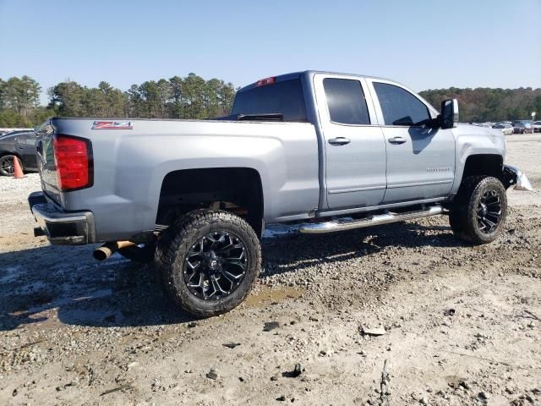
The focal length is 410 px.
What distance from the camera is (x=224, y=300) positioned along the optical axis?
3361 millimetres

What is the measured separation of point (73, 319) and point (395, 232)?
4.37 metres

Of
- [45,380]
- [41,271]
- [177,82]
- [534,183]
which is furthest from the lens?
[177,82]

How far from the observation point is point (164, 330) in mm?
3180

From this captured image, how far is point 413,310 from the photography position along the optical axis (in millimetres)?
3387

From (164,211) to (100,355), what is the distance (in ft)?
4.25

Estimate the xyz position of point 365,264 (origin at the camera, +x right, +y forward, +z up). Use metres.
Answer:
(1.07, 4.60, -0.69)

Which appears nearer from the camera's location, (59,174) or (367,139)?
(59,174)

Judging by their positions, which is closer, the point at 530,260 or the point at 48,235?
the point at 48,235

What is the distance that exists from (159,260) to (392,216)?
2.60m

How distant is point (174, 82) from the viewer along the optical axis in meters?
34.2

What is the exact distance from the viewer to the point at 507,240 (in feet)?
17.7

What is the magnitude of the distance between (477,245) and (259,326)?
3.46 metres

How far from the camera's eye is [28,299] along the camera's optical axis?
3.81 meters

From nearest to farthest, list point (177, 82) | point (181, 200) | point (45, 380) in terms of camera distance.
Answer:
1. point (45, 380)
2. point (181, 200)
3. point (177, 82)

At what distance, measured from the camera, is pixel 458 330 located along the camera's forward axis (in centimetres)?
301

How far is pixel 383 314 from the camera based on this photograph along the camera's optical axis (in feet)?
10.9

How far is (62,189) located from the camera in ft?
9.28

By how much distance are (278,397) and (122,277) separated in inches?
104

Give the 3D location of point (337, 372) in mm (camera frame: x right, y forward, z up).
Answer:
(416, 2518, -1049)

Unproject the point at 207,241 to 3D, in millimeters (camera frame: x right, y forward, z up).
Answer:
(-512, 3305, -312)

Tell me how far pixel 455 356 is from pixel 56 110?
54.5 meters
